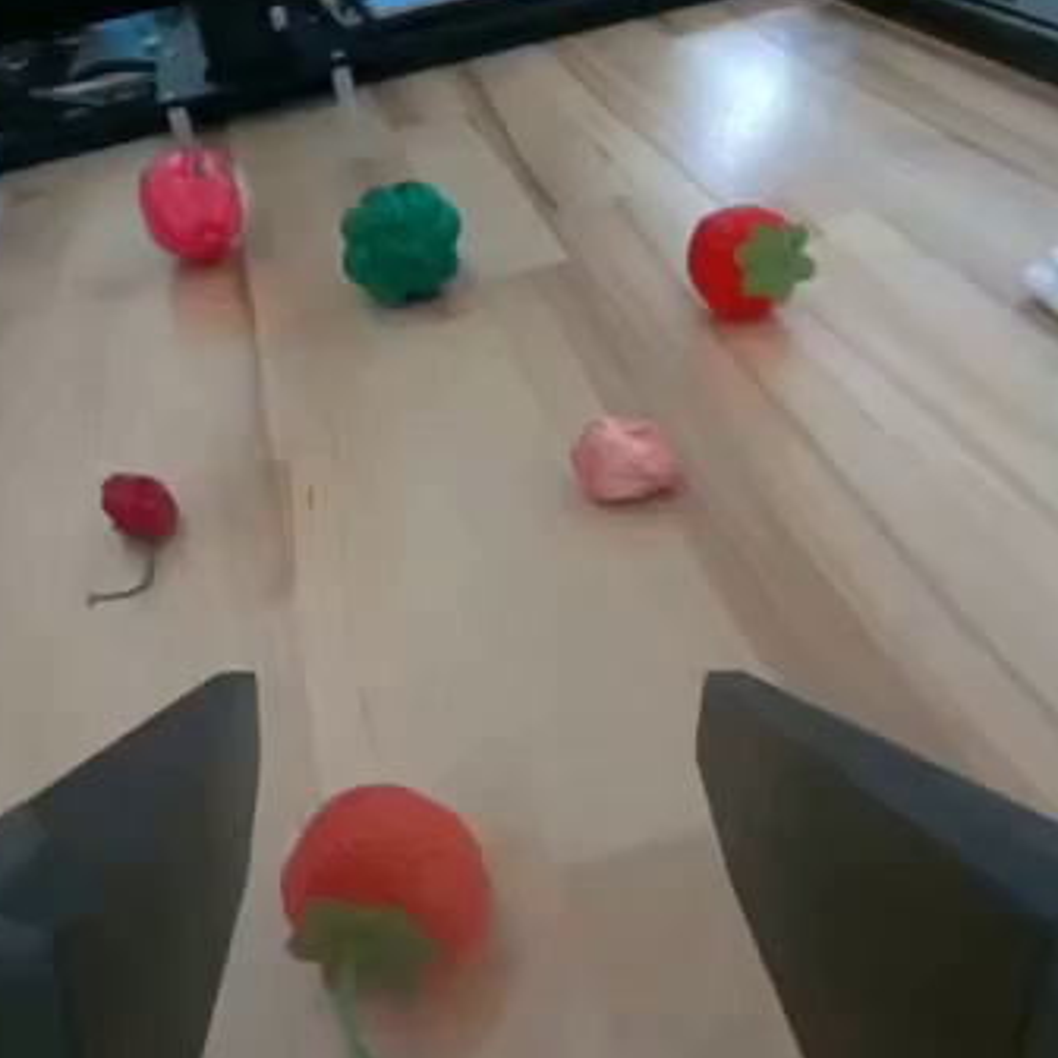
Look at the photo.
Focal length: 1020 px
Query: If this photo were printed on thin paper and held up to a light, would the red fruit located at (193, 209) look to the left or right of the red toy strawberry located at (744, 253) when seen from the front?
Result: left
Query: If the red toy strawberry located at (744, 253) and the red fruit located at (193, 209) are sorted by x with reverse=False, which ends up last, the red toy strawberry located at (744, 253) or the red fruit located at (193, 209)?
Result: the red toy strawberry
